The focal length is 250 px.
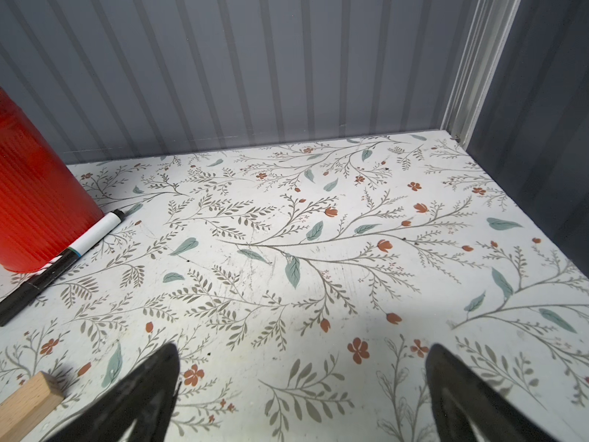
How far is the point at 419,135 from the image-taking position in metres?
0.404

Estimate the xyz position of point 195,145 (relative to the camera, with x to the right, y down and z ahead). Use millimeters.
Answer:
(-187, -135, 475)

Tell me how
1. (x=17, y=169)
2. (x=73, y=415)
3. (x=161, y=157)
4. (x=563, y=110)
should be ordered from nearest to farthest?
(x=73, y=415), (x=17, y=169), (x=563, y=110), (x=161, y=157)

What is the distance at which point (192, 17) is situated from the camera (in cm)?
34.9

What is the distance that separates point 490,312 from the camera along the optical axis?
199mm

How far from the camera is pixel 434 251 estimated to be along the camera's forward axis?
246 mm

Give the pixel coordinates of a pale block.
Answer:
(12,405)

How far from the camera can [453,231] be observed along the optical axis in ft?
0.855

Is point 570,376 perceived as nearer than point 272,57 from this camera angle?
Yes

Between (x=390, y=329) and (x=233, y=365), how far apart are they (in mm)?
127

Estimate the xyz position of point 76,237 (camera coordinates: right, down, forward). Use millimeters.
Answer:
(-252, 17, 297)

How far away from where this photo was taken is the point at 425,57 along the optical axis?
1.230ft

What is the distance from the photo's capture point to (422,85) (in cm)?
40.1

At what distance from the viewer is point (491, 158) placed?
372 millimetres

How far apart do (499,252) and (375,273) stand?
125mm

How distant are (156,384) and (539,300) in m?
0.277

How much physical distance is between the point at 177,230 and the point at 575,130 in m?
0.457
